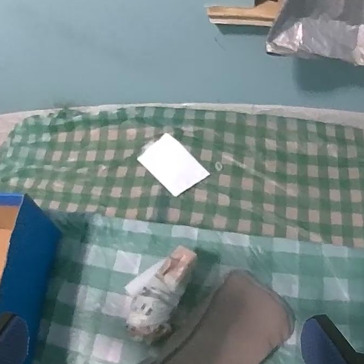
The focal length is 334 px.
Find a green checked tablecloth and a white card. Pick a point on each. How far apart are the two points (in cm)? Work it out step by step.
Green checked tablecloth: pixel (339, 285), depth ≈ 37.8 cm
White card: pixel (174, 164), depth ≈ 88.0 cm
Offset in the image plane ≈ 30.6 cm
Depth offset = 88.0 - 37.8 = 50.2 cm
Straight-line distance = √(offset in the image plane² + depth offset²) = √(30.6² + 50.2²) = 58.8 cm
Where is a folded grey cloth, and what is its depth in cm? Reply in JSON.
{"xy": [214, 350], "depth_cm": 32.8}
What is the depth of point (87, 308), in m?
0.416
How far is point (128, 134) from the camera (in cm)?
96.2
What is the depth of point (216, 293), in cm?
37.9
